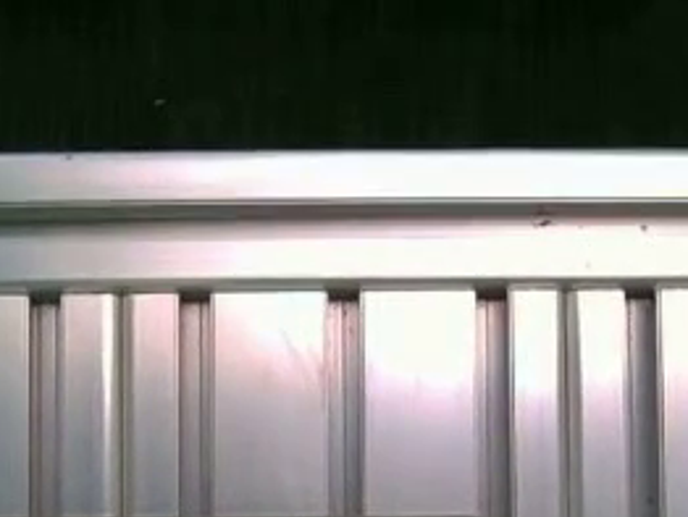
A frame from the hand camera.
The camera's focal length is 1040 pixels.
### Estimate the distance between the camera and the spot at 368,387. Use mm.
It's 273 mm away.

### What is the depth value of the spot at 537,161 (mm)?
Close to 284 mm.

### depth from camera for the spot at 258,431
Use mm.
I'd estimate 270 mm.

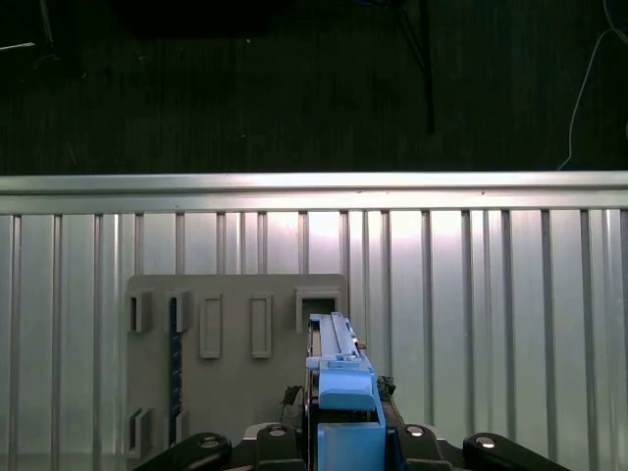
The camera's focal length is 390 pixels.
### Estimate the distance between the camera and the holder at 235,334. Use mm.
It's 358 mm away.

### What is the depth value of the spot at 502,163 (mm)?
Close to 1195 mm.

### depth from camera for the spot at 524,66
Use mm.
I'd estimate 1217 mm.

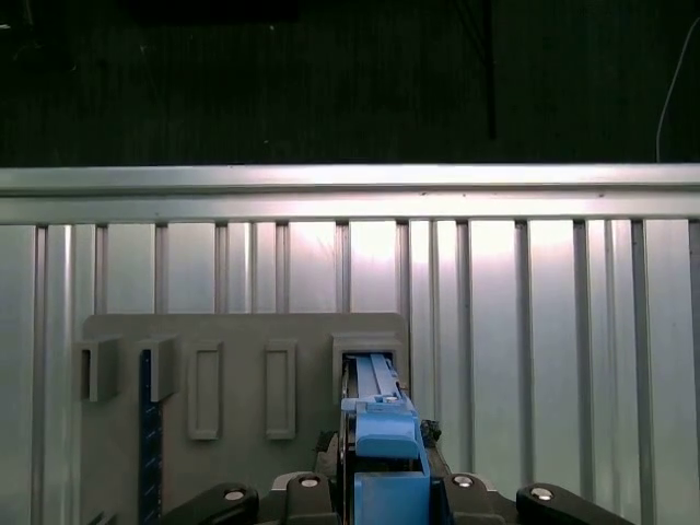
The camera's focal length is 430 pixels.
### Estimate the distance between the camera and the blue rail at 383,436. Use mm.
It's 118 mm away.

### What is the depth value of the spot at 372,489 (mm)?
Close to 109 mm.

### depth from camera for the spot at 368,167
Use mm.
I'd estimate 285 mm.

